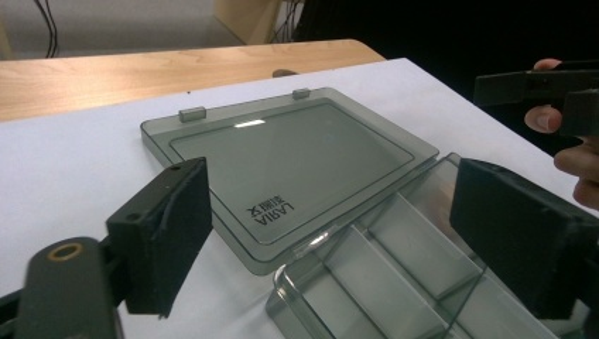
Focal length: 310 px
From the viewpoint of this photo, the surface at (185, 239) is 3.1 in away.
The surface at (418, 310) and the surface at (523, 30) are 35.6 in apart.
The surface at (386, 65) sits 18.2 in from the camera.
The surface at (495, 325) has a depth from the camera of 6.6 in.
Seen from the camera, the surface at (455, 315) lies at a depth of 5.6 in.
